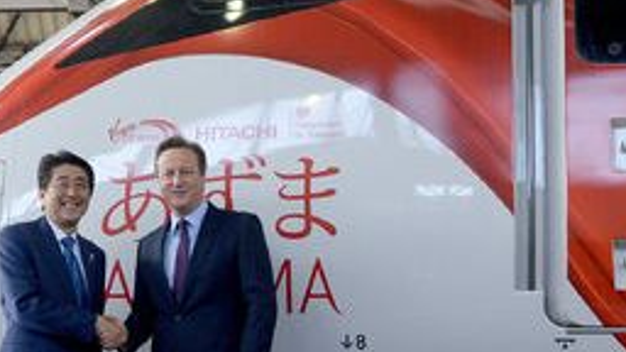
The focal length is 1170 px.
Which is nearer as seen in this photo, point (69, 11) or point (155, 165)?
point (155, 165)

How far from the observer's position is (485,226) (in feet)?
13.4

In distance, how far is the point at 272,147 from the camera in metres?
4.43

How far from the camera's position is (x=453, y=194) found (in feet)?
13.6

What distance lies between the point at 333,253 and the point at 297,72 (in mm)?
694

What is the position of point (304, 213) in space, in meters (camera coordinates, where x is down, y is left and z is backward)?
(0.14, 0.03, -4.35)

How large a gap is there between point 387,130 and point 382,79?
0.64ft

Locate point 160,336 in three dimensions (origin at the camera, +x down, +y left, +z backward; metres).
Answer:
(0.61, 0.57, -4.53)

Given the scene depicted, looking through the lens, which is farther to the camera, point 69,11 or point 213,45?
point 69,11

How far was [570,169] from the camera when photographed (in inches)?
159

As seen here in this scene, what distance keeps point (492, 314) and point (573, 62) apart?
947 mm

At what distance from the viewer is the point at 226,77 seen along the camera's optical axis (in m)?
4.52

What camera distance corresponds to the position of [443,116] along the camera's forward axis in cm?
421

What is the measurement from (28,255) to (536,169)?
1.87 meters

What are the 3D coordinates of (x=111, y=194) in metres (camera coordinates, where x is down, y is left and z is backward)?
(0.07, 0.77, -4.65)

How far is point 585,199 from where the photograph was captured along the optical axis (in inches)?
158

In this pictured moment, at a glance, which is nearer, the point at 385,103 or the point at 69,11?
the point at 385,103

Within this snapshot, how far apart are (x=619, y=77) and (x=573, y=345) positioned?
97 centimetres

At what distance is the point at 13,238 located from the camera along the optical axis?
4.46m

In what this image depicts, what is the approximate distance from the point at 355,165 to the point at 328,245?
12.2 inches

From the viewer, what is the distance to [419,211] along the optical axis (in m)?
4.17
